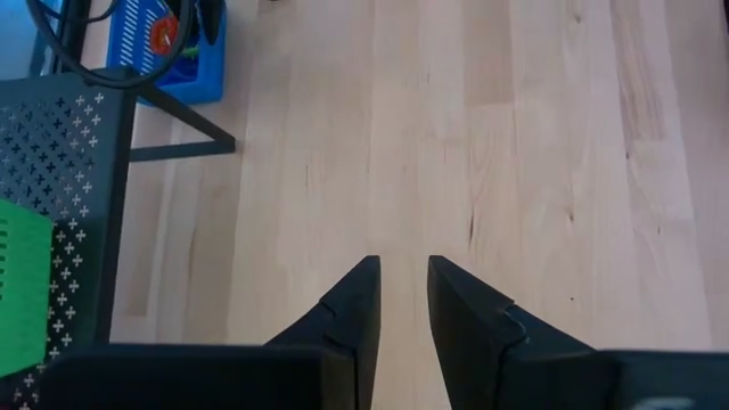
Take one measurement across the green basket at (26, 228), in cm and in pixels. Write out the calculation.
Real size: about 9.2 cm
Edges: (26, 211), (26, 367)
Size in the image = 367 - 211 = 156 px
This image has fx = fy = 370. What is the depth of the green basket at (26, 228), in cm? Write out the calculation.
Depth = focal length * real size / size in the image = 370 * 9.2 / 156 = 21.8 cm
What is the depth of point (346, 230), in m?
0.364
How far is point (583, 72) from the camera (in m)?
0.352
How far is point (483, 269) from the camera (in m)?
0.335
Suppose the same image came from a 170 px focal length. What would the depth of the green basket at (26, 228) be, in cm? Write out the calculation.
Depth = focal length * real size / size in the image = 170 * 9.2 / 156 = 10.0 cm
